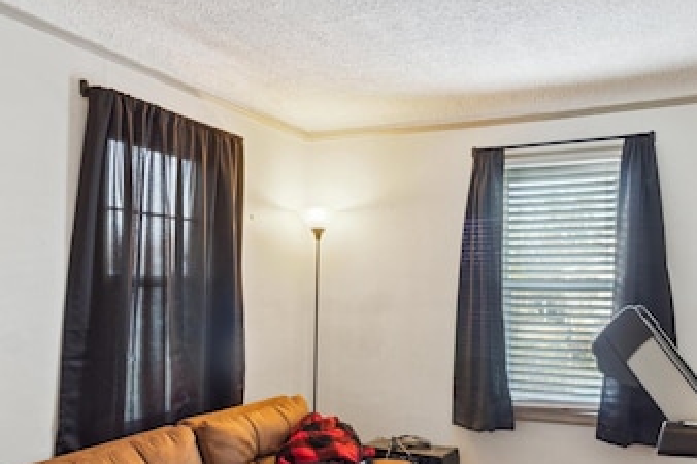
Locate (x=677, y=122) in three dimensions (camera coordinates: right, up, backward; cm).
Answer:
(188, 61, -349)

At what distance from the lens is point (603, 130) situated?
369cm

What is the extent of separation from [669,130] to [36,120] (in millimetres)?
3241

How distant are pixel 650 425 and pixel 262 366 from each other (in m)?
2.37

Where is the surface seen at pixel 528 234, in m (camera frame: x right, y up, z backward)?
(1.14, -0.02, -3.79)

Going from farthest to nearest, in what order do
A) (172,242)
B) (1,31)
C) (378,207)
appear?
(378,207), (172,242), (1,31)

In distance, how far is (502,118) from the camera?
3.97 metres

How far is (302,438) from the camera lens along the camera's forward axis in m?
3.24

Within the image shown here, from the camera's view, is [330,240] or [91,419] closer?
[91,419]

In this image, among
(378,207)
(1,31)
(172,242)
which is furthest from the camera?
(378,207)

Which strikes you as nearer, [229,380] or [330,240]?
[229,380]

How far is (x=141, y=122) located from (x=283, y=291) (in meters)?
1.56

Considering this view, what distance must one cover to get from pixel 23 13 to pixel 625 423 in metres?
3.52

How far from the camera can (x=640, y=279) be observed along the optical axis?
11.0 ft

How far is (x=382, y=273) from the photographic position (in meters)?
4.21

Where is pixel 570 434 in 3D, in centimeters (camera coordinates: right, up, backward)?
(135, -123, -352)

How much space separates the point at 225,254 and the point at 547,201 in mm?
1970

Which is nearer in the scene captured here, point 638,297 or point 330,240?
point 638,297

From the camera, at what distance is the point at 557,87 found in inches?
141

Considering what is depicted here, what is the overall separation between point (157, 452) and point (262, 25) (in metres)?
1.96

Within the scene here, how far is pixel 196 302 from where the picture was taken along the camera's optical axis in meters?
3.29

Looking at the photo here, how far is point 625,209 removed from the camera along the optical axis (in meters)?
3.47

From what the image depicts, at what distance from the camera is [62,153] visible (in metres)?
2.79
